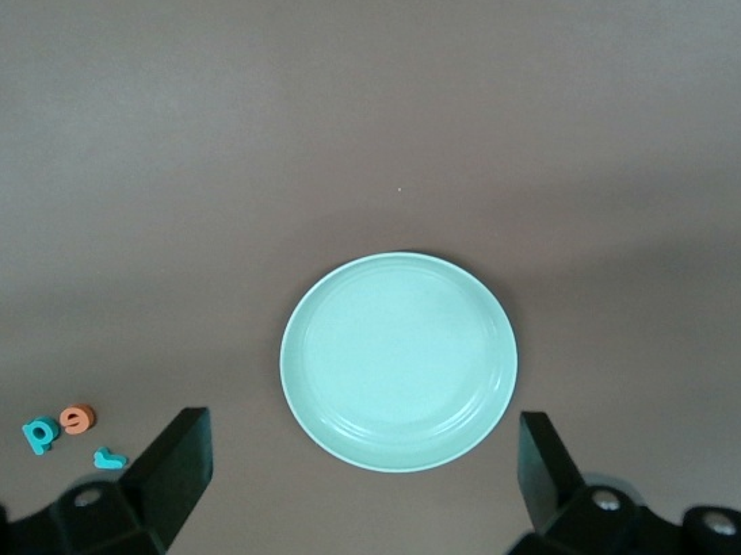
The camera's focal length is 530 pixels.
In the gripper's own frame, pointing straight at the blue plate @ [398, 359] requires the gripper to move down.
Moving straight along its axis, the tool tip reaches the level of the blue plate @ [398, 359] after 0.286 m.
